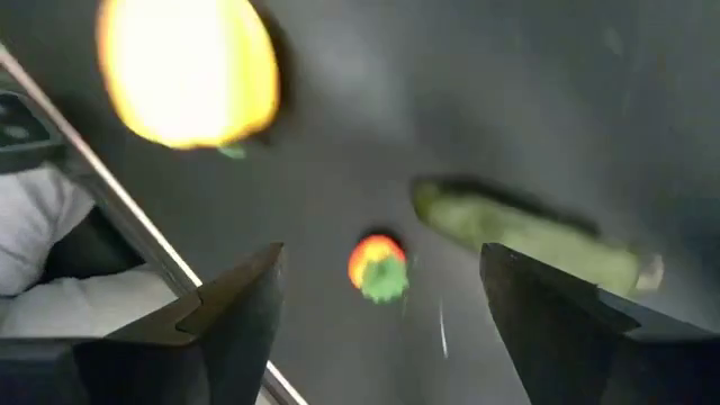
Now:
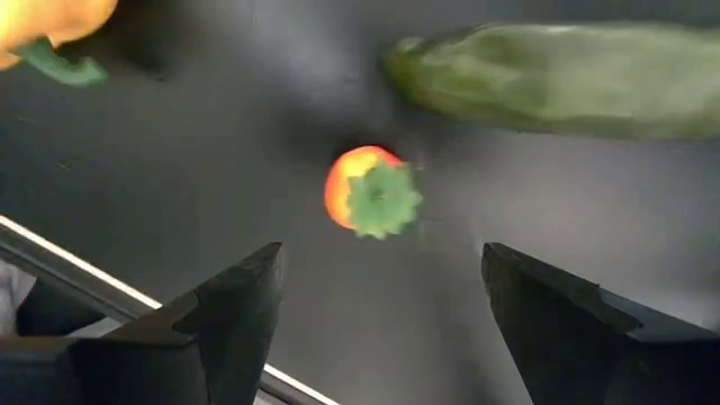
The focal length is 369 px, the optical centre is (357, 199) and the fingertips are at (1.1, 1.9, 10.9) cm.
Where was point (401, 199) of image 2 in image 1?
[396, 281]
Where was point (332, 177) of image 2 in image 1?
[357, 253]
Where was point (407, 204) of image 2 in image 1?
[399, 285]
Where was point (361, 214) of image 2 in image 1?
[368, 283]
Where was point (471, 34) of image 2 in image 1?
[466, 200]
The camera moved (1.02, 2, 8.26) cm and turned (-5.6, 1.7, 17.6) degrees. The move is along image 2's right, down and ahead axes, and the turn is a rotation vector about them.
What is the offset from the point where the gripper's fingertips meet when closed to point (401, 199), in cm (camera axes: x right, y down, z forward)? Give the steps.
In image 1: (396, 281)
Lens distortion: small
With the camera's turn undone = (396, 281) rotated by (5.6, -1.7, -17.6) degrees = (402, 231)
Disparity in y = 231 - 199 = 32 px
Pixels from centre = 231 - 199 = 32 px
Depth = (focal length × move down - pixels from centre × move ahead) / disparity = (369 × 2 - 32 × 8.26) / 32 = (738 - 264.32) / 32 = 473.68 / 32 = 14.8 cm
Right of the camera = (x - centre x) × depth / focal length = (401 - 357) × 14.8 / 369 = 1.8 cm
Down from the camera = (y - centre y) × depth / focal length = (199 - 199) × 14.8 / 369 = 0.0 cm
From the fingertips = (right, down, depth) - fingertips = (1.8, 0.0, 14.8) - (1.1, 1.9, 10.9) = (0.7, -1.9, 3.9) cm
Between the fingers? no
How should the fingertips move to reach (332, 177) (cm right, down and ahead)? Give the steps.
In image 1: (357, 253)
Lens distortion: small
With the camera's turn undone = (357, 253) rotated by (5.6, -1.7, -17.6) degrees = (357, 216)
Disparity in y = 216 - 177 = 39 px
Pixels from centre = 216 - 199 = 17 px
Depth = (focal length × move down - pixels from centre × move ahead) / disparity = (369 × 2 - 17 × 8.26) / 39 = (738 - 140.42) / 39 = 597.58 / 39 = 15.3 cm
Right of the camera = (x - centre x) × depth / focal length = (332 - 357) × 15.3 / 369 = -1.0 cm
Down from the camera = (y - centre y) × depth / focal length = (177 - 199) × 15.3 / 369 = -0.9 cm
From the fingertips = (right, down, depth) - fingertips = (-1.0, -0.9, 15.3) - (1.1, 1.9, 10.9) = (-2.1, -2.8, 4.4) cm
Between the fingers? no
